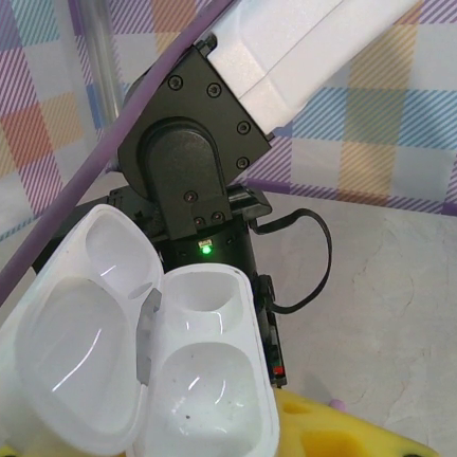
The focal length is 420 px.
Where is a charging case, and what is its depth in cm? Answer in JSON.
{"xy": [120, 357], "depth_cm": 6.4}
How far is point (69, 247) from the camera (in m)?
0.070
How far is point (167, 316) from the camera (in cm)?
8.3
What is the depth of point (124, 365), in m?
0.063
